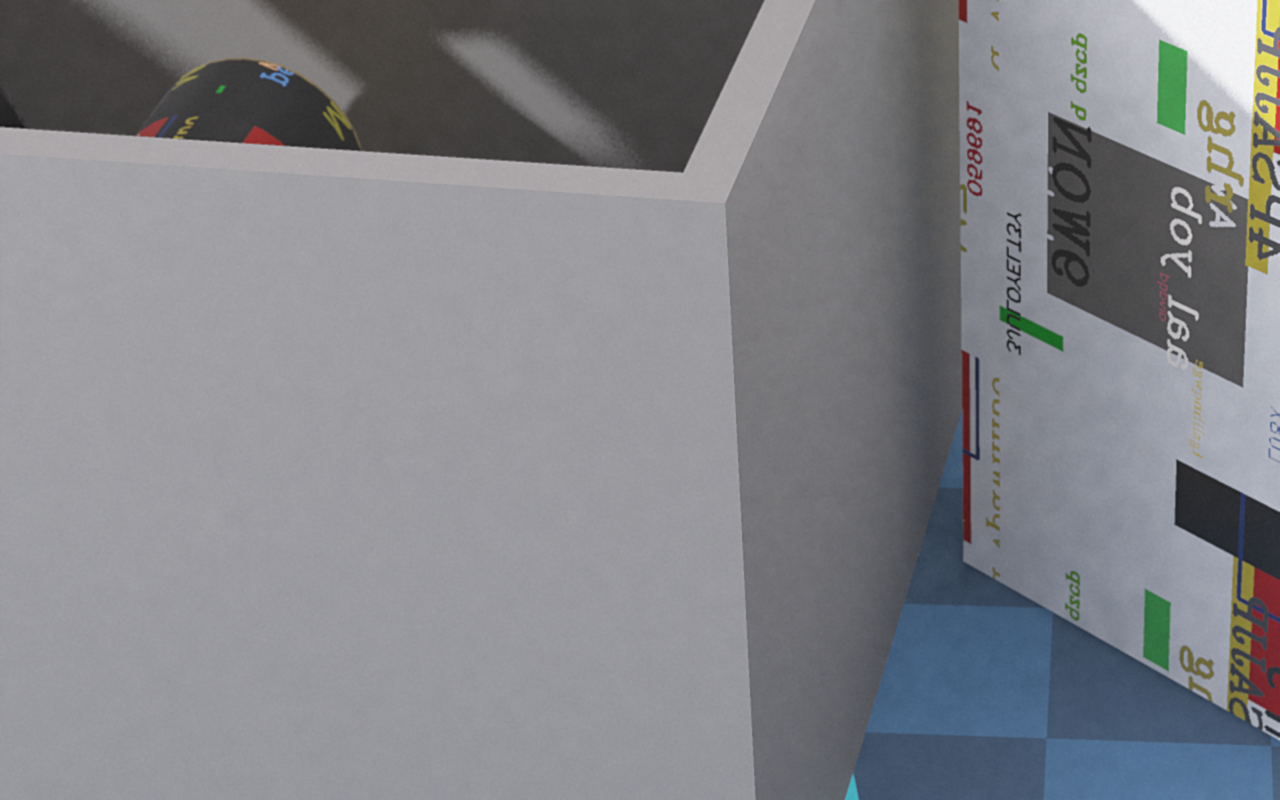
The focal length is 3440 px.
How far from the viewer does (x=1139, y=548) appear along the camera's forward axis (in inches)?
26.54

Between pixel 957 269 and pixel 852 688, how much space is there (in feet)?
0.414

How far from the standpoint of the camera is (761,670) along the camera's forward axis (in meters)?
0.564

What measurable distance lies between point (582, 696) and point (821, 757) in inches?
3.03

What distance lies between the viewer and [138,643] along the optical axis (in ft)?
1.910

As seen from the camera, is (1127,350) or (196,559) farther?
(1127,350)

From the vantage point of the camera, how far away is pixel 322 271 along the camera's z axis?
1.744ft

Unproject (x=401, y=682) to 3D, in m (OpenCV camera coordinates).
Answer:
(-0.040, 0.047, 0.573)

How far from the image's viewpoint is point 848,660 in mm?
647

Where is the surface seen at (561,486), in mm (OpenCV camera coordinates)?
(-12, 14, 543)

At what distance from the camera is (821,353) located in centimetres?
59.4

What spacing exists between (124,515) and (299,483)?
0.033m

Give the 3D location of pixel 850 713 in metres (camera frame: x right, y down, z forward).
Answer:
(0.040, 0.060, 0.654)

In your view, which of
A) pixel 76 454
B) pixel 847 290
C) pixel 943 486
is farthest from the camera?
pixel 943 486

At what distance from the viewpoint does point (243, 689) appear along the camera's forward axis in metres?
0.582

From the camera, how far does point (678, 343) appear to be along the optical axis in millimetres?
523

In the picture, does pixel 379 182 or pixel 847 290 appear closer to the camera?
pixel 379 182

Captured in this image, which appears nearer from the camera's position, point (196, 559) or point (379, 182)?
point (379, 182)

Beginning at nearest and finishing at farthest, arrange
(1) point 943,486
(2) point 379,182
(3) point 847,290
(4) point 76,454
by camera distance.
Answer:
(2) point 379,182
(4) point 76,454
(3) point 847,290
(1) point 943,486

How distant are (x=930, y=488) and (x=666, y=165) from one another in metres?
0.151

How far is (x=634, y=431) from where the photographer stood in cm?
53.4

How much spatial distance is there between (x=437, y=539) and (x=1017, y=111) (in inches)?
6.34
